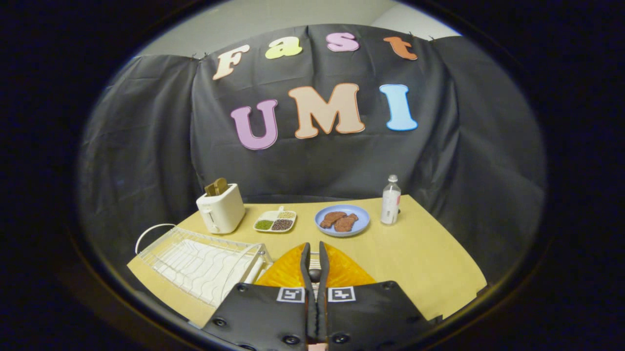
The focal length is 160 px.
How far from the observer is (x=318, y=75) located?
670mm

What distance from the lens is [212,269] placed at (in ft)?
1.080

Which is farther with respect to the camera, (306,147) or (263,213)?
(306,147)

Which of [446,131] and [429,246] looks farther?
[446,131]

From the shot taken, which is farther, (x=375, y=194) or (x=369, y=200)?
(x=375, y=194)

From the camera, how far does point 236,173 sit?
0.897 metres

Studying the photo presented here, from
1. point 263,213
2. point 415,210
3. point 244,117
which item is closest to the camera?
point 415,210

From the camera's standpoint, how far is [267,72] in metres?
0.679

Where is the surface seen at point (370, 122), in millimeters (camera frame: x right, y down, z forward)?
(274, -340, 711)

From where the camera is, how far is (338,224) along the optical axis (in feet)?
1.767

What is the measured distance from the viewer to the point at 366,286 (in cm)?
6.7

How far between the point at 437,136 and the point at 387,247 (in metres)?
0.714

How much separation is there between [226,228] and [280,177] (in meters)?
0.445

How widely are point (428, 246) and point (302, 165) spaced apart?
2.337 ft

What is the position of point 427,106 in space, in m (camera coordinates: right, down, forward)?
(0.591, -0.460, 0.596)

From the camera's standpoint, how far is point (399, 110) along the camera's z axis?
0.660 meters

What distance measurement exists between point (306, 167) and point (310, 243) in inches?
18.71

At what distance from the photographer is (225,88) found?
2.388 feet

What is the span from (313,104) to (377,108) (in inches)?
12.69

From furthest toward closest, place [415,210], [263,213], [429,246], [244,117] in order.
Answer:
[244,117]
[263,213]
[415,210]
[429,246]

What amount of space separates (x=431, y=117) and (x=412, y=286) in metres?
0.854

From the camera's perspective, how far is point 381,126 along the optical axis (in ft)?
2.319

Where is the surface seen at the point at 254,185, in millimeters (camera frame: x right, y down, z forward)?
(-365, 26, 909)
